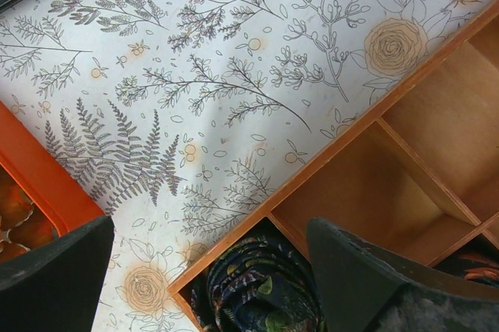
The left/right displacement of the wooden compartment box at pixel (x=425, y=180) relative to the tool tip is 13 cm right.
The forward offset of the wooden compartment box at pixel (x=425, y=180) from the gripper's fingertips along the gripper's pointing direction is 5 cm.
